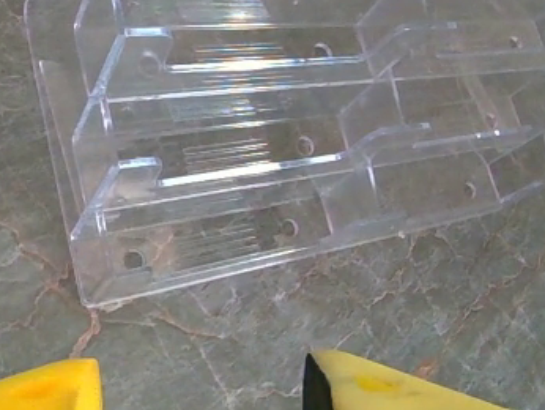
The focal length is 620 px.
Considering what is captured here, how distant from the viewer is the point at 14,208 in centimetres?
18.3

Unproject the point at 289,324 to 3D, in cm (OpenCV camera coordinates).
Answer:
(0.5, 4.2, 22.5)

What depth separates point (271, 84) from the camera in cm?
18.9

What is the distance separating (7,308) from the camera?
0.576 ft

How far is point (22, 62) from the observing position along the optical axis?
19.4cm

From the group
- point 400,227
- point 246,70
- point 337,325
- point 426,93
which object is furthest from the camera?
point 426,93

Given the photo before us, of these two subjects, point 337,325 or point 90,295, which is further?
point 337,325

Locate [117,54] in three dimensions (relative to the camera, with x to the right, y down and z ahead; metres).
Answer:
(-0.037, -0.036, 0.141)

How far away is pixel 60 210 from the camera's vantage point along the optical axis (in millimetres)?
190

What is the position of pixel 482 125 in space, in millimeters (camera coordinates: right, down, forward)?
(98, -38, 303)

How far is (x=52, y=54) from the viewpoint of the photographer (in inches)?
7.86

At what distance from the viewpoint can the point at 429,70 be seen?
22.3 centimetres

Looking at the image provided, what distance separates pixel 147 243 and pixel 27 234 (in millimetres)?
39

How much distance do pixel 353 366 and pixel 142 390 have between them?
0.396ft

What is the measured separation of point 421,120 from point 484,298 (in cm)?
8.0

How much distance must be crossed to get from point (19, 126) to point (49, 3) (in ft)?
0.156

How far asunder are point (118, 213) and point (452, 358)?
0.147 m

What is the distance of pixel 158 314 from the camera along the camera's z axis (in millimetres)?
200

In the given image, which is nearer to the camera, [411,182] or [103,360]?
[103,360]

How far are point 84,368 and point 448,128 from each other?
0.778 feet

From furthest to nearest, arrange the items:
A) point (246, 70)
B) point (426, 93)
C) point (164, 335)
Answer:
point (426, 93) → point (164, 335) → point (246, 70)

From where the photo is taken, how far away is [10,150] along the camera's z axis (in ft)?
0.609

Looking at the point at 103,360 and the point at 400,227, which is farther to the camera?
the point at 400,227
